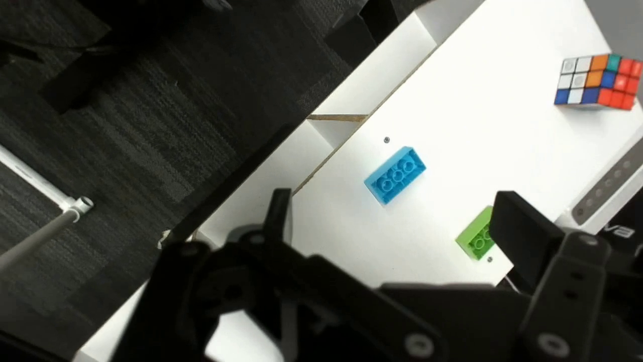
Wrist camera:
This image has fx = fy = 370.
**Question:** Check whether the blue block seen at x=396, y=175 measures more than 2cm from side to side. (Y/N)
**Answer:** Y

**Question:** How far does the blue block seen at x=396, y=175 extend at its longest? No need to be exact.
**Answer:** 7cm

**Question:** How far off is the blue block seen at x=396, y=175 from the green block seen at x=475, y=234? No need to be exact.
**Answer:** 14cm

